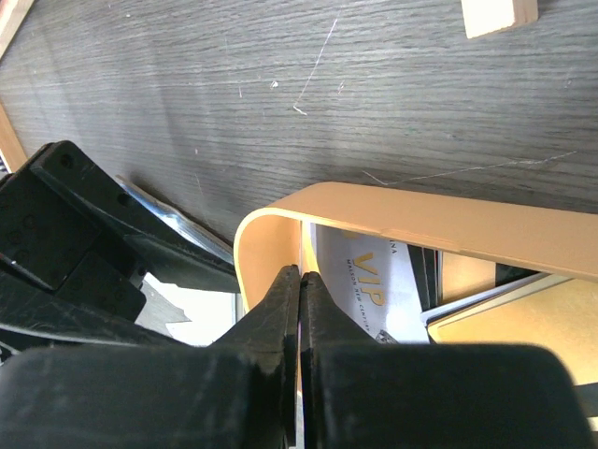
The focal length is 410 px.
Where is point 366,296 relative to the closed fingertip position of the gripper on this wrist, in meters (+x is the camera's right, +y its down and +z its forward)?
(0.030, 0.013, 0.035)

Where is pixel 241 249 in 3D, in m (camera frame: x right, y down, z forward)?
(-0.025, 0.011, 0.181)

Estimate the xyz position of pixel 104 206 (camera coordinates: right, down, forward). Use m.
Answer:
(-0.099, -0.009, 0.208)

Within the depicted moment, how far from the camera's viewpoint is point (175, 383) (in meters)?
0.03

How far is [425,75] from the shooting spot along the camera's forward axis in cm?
14.0

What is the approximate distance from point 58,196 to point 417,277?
0.18m

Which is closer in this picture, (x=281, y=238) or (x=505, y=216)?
(x=505, y=216)

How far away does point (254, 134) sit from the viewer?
0.21 metres

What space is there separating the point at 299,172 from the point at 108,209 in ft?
0.33

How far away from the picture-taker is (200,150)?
0.25 m

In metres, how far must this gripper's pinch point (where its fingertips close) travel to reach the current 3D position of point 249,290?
0.05

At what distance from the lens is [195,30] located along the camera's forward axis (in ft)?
0.69

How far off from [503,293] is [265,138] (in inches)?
5.13

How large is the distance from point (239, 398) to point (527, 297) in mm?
129

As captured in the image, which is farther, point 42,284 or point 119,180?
point 119,180

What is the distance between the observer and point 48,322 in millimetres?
173

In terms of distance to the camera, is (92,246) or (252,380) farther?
(92,246)

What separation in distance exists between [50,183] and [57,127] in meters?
0.25

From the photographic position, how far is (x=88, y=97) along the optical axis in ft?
1.09

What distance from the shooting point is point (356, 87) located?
0.525 feet

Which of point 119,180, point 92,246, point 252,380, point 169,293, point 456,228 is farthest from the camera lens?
point 169,293

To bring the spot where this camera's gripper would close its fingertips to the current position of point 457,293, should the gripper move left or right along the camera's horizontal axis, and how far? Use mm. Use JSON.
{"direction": "right", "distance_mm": 60}

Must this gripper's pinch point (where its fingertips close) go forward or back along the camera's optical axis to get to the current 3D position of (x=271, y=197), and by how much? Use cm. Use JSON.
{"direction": "forward", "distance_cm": 7.4}

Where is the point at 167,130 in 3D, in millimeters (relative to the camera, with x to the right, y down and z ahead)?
(-86, -62, 269)

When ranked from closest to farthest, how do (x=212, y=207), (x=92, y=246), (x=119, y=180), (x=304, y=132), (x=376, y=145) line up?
(x=376, y=145), (x=304, y=132), (x=92, y=246), (x=212, y=207), (x=119, y=180)

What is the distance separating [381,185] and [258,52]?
3.34 inches

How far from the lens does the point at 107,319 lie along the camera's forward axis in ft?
0.59
